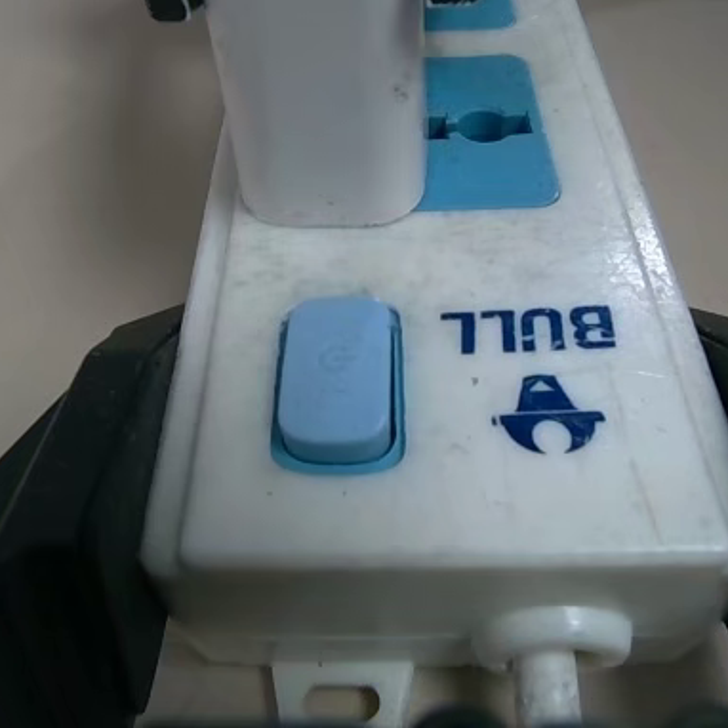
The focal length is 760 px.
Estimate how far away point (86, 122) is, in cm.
15.7
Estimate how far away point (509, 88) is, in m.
0.108
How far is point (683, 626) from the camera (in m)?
0.073
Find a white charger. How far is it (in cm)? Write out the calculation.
Pixel: (309, 25)
Edges: (206, 20), (422, 20)
Apparent span = 422 - 206 = 216 px
True span ≈ 2.1 cm
Distance = focal length × true span / apparent span = 760 × 2.1 / 216 = 7.4 cm
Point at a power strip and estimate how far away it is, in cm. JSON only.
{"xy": [578, 387], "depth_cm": 7.5}
